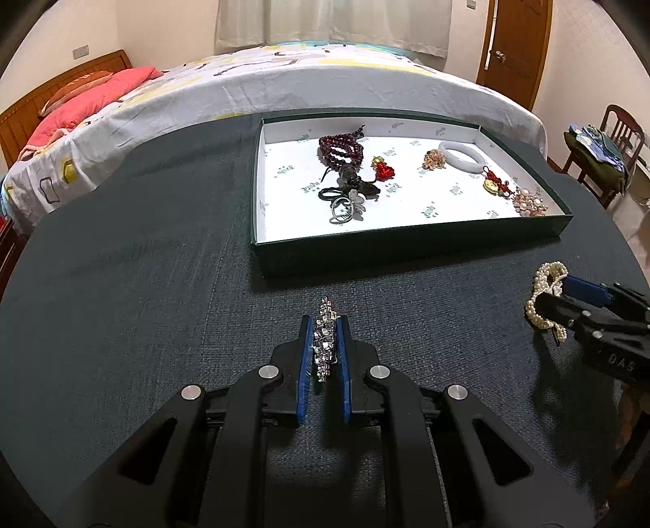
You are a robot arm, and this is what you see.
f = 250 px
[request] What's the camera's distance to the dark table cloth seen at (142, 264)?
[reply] 0.17 metres
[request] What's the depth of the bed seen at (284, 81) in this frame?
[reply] 0.39 metres
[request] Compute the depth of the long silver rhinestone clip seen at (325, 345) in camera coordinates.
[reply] 0.11 metres
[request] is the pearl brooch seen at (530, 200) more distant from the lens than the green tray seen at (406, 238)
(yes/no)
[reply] Yes
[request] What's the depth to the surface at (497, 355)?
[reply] 0.13 metres
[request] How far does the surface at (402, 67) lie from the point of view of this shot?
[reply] 0.44 metres
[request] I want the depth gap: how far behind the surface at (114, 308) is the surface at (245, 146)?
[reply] 0.15 metres
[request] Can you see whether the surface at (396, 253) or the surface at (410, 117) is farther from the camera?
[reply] The surface at (410, 117)
